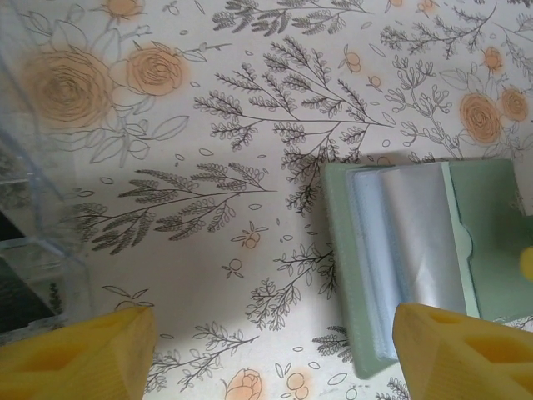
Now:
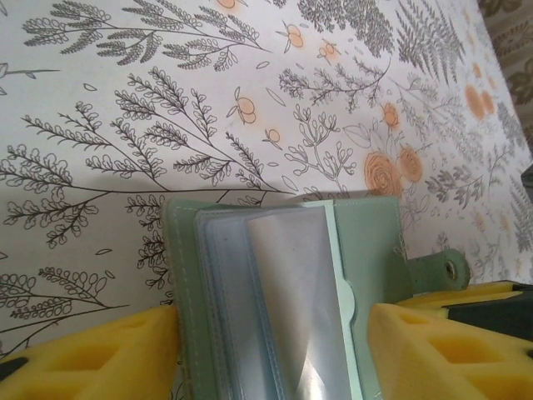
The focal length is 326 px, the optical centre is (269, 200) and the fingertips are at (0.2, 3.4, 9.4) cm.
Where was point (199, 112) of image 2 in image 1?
[318, 66]
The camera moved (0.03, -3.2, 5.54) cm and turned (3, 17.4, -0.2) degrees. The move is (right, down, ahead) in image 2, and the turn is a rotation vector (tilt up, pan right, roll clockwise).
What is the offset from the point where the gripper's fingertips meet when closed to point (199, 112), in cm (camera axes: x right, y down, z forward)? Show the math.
Match in image 1: (318, 66)
Lens distortion: small, but the shift is too small to rely on once the turn is undone
Depth ≈ 14.3 cm
Right of the camera = (x - centre x) · depth / focal length = (199 - 269) · 14.3 / 326 = -3.1 cm
Down from the camera = (y - centre y) · depth / focal length = (112 - 200) · 14.3 / 326 = -3.9 cm
From the fingertips = (right, down, depth) - fingertips = (-3.1, -3.9, 14.3) - (0.2, 3.4, 9.4) = (-3.3, -7.3, 4.9) cm
If I closed now, would that point be between the fingertips? no
